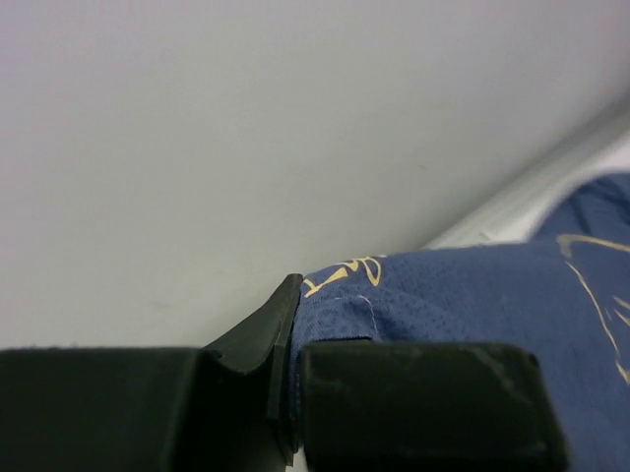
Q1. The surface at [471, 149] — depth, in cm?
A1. Looks like 53.8 centimetres.

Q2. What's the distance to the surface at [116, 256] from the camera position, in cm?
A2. Maybe 39.0 centimetres.

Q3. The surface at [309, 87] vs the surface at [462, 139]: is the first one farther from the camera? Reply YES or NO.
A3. NO

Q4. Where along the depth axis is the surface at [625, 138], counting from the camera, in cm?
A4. 60.5 centimetres or so.

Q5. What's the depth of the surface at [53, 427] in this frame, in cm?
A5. It's about 3.1 centimetres away.

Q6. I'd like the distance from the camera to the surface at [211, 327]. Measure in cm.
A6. About 51.4 centimetres from the camera.

